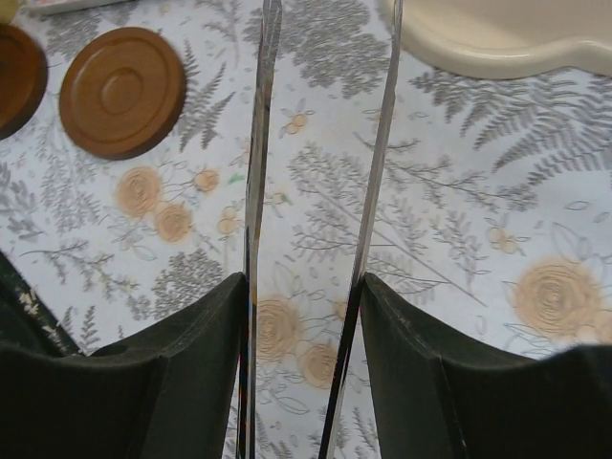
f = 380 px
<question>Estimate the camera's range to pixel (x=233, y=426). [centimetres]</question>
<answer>Close to 23.9 centimetres.</answer>
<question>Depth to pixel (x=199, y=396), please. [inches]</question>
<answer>It's roughly 3.3 inches from the lens.</answer>
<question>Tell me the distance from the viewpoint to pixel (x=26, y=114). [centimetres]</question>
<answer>It's about 31.9 centimetres away.</answer>
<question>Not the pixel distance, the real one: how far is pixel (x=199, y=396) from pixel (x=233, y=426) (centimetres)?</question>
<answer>About 17.9 centimetres apart.</answer>
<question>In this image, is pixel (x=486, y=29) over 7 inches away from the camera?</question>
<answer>yes</answer>
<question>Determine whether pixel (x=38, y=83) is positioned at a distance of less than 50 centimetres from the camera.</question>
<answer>yes</answer>
